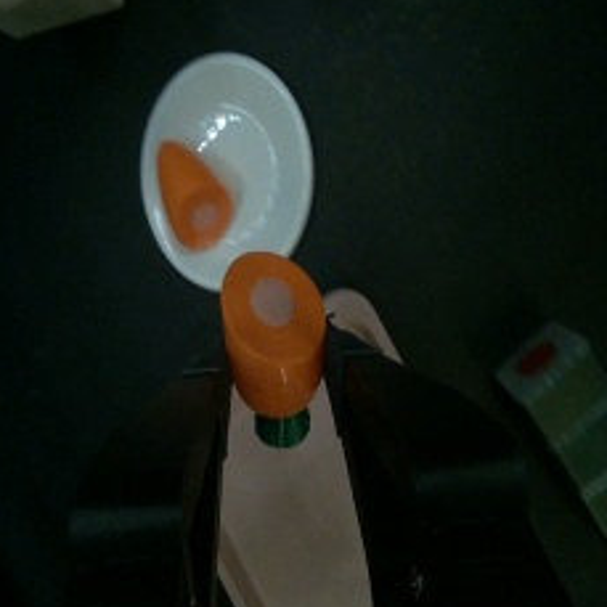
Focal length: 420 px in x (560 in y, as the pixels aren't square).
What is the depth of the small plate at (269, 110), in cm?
26.1
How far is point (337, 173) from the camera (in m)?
0.269
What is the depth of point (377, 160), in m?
0.264
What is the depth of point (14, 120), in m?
0.295
